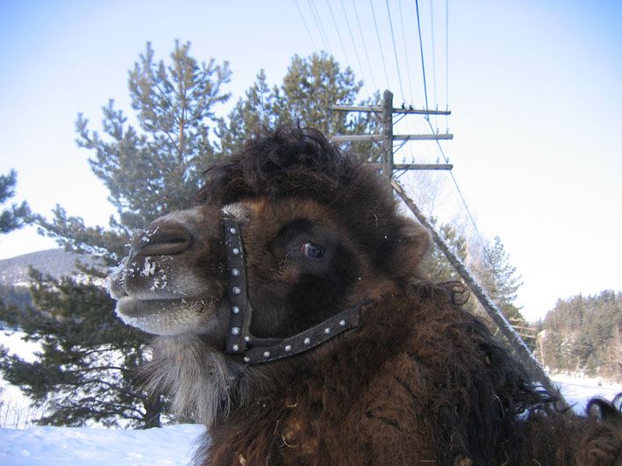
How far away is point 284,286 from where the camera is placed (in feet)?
7.93

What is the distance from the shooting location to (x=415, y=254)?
279 cm

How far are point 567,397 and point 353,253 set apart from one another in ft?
23.0

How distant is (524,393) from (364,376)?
2.52 ft

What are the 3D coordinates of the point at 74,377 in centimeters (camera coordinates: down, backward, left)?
(516, -1554, 844)

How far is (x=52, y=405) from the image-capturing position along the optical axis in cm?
1475

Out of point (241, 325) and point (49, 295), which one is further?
point (49, 295)

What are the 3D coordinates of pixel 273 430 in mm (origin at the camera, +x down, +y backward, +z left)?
(922, -2037, 176)

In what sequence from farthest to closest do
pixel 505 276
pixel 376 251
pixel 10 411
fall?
pixel 505 276 → pixel 10 411 → pixel 376 251

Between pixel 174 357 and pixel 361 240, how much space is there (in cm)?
127

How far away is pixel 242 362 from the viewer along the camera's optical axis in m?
2.30

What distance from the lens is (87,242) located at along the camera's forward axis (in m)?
16.1

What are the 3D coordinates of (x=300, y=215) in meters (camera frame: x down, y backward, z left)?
(-0.10, -2.57, 0.06)

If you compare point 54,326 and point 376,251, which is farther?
point 54,326

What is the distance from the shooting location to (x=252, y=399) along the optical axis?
2.30 meters

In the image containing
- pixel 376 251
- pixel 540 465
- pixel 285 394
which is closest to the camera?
pixel 540 465

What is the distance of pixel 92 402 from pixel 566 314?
2103 centimetres

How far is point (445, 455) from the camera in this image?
1.76 meters

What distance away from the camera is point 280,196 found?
2629 mm

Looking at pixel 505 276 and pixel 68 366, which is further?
pixel 505 276

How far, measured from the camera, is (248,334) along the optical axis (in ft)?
7.47

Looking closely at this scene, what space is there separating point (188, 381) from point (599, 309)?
15486 mm

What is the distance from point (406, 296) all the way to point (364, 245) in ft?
1.33
